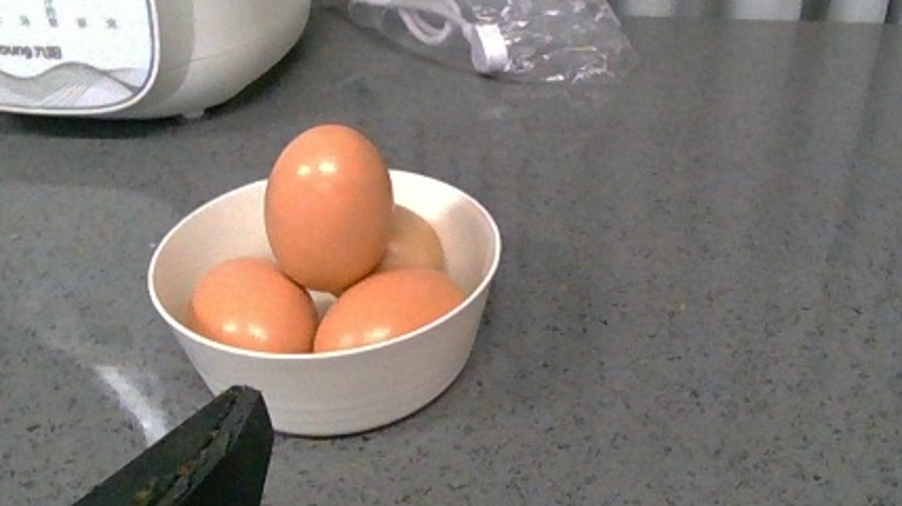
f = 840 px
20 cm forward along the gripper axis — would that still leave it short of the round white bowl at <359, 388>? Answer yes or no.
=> No
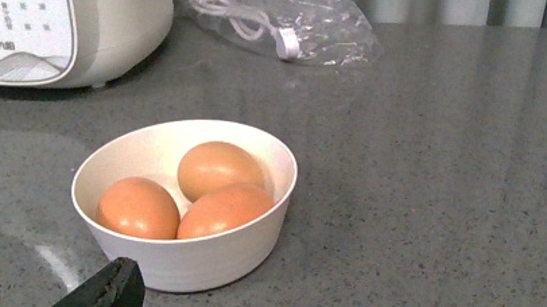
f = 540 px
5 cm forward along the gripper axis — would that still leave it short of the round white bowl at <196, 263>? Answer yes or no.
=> Yes
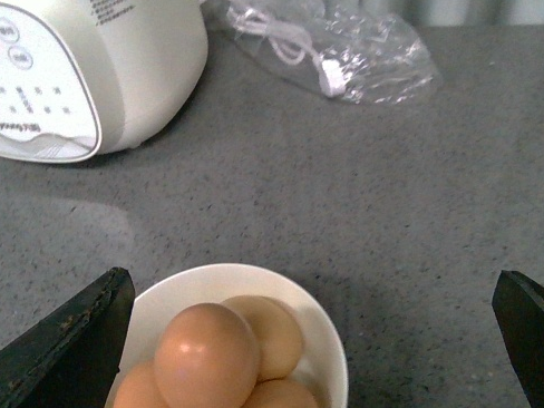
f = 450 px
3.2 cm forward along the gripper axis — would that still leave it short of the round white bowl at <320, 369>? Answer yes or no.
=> Yes
